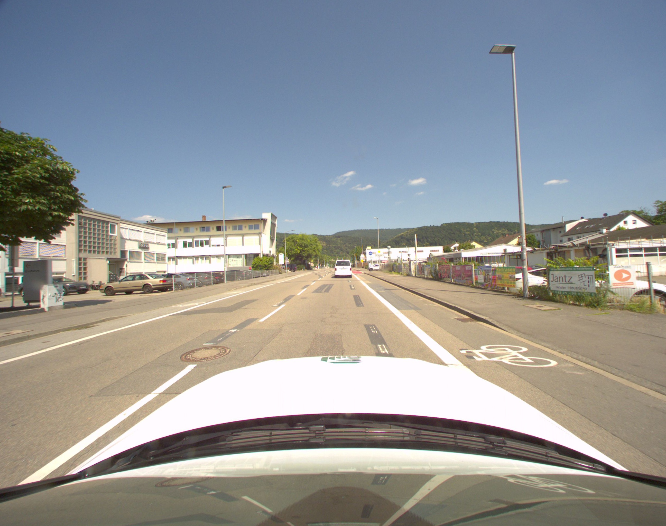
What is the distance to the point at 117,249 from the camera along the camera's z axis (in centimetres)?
3157

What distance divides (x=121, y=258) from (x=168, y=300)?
77.2 feet

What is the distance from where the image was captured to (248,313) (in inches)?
324

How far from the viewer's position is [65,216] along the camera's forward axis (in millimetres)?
9086

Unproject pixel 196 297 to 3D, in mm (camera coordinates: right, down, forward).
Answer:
(-8150, 2064, 14347)

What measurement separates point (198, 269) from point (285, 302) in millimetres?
47482

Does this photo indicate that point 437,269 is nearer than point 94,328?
No

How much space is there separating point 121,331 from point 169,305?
5873 mm

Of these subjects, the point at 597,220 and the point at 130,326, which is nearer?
the point at 130,326

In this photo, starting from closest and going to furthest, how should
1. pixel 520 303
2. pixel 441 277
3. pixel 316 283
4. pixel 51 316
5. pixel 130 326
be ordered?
pixel 130 326 < pixel 520 303 < pixel 51 316 < pixel 441 277 < pixel 316 283

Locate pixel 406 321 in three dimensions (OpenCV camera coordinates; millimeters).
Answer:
(1955, 1676, 7041)

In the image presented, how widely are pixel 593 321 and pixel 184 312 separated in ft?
38.7

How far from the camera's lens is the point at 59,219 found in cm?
922

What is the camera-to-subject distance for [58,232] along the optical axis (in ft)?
33.4

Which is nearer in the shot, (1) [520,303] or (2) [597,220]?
(1) [520,303]

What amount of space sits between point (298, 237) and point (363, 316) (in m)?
70.7

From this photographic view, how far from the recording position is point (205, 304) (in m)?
11.0

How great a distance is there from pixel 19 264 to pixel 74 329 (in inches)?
255

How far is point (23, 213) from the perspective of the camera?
8396 millimetres

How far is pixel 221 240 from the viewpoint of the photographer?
50.7 meters

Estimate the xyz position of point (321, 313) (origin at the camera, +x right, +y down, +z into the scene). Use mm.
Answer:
(-508, 1604, 7838)

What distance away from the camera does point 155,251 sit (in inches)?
1545

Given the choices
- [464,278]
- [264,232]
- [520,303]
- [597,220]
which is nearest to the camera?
[520,303]
